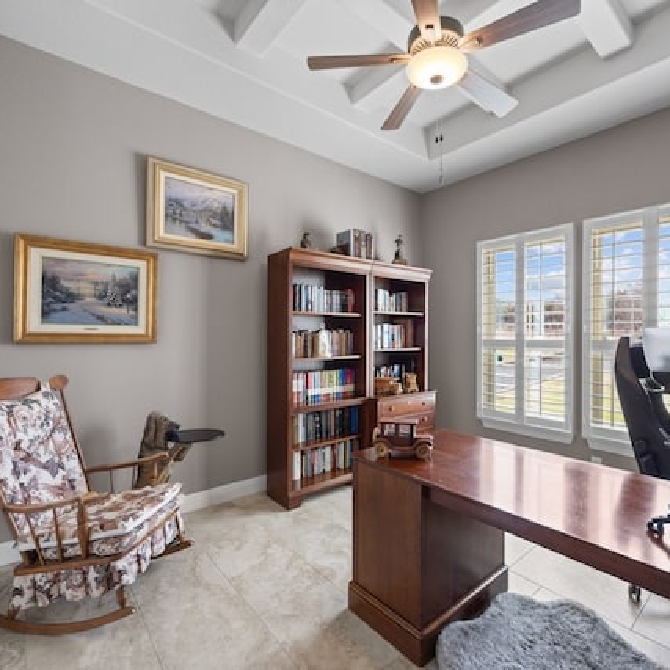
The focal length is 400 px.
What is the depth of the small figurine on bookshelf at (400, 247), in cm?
389.8
